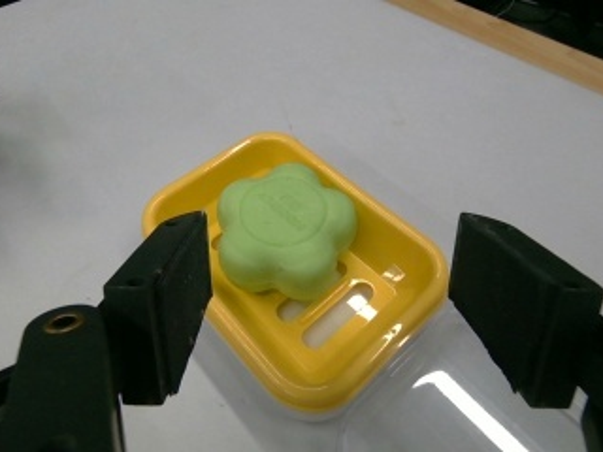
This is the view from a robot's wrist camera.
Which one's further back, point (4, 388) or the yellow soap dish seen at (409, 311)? the yellow soap dish seen at (409, 311)
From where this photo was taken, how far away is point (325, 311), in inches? approx. 7.6in
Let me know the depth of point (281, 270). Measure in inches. approx. 6.7in
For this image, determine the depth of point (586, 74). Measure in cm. approx. 30.5cm
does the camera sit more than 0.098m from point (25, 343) nope
